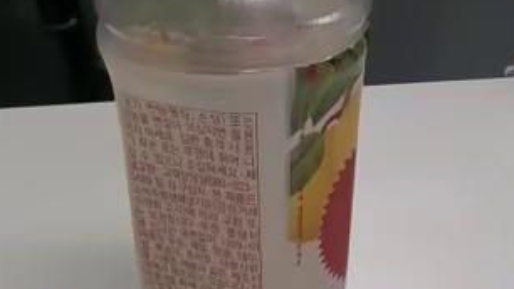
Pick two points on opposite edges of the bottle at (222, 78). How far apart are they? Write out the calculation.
Physical size ~ 6.0 cm
Opposite edges: (108, 69), (361, 90)
Apparent size = sqrt((361 - 108)**2 + (90 - 69)**2) = 254 px
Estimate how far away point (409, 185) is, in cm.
34.3
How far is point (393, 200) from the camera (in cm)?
33.3
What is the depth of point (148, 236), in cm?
17.2
